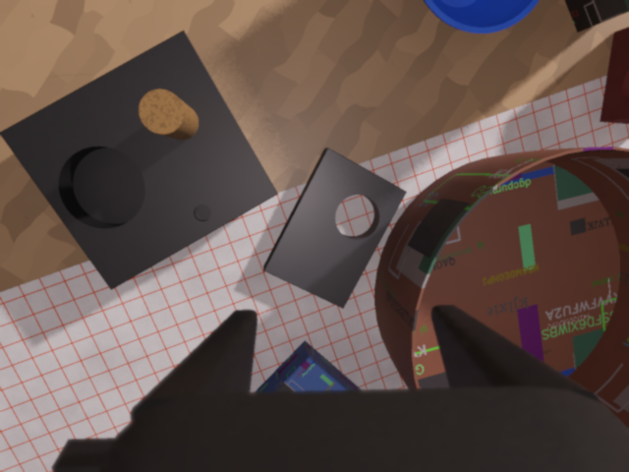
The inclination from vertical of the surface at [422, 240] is 1 degree.
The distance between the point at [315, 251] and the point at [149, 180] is 11.8 cm.
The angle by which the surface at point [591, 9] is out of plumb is 0 degrees.
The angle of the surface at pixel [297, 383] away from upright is 90 degrees.
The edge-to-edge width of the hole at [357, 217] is 3.2 cm.
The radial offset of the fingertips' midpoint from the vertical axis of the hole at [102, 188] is 11.5 cm.
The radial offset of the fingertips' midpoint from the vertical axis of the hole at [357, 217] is 4.7 cm.
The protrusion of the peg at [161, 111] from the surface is 5.1 cm.
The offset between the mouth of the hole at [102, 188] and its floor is 2.0 cm.
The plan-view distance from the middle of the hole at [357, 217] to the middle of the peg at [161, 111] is 12.9 cm.
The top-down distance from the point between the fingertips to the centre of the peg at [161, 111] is 9.2 cm.
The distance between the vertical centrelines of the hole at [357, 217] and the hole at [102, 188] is 16.1 cm.
